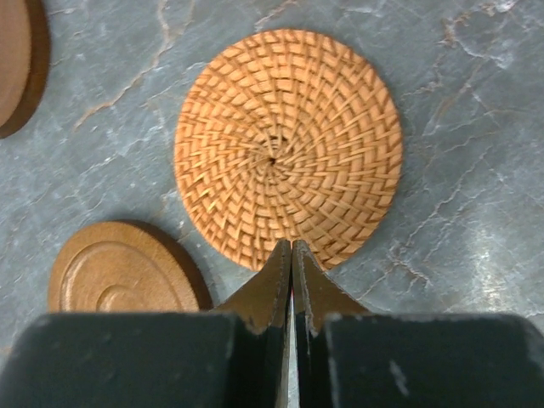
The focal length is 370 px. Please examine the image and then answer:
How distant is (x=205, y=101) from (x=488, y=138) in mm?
121

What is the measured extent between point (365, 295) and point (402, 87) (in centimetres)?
8.7

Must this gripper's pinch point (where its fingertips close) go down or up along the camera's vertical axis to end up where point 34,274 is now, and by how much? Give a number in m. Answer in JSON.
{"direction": "down", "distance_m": 0.027}

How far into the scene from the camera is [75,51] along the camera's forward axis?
21.1 centimetres

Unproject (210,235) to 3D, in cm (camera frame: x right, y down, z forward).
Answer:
(-2.9, 1.5, 18.0)

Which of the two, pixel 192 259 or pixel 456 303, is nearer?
pixel 456 303

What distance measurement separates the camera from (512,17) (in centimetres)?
12.4

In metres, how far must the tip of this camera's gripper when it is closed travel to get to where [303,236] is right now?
0.01

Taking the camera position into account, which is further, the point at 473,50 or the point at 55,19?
the point at 55,19

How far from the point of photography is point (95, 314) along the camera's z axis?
1.41 inches

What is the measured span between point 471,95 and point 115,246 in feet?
0.60

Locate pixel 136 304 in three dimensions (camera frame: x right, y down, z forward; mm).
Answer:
(-72, 54, 200)

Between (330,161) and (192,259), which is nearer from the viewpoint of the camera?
(330,161)

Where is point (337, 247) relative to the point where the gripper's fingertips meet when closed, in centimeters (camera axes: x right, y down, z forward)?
(1.9, 0.1, 0.3)

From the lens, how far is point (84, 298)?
0.21m

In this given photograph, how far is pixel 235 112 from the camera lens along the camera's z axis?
167 millimetres

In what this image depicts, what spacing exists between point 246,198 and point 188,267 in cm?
4.7

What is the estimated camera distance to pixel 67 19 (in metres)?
0.21

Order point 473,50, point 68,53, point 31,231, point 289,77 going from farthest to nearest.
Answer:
point 31,231, point 68,53, point 289,77, point 473,50

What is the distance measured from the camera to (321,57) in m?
0.15

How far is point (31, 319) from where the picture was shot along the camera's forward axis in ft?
0.81

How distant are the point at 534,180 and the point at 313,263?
0.09 m

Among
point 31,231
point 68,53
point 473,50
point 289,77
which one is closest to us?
point 473,50

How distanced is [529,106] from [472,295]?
7.3cm

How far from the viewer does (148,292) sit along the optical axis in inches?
7.65

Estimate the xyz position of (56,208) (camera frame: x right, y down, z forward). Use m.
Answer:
(-0.129, 0.003, 0.229)

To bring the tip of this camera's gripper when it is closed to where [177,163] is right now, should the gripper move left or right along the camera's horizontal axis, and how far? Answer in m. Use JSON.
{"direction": "left", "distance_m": 0.055}
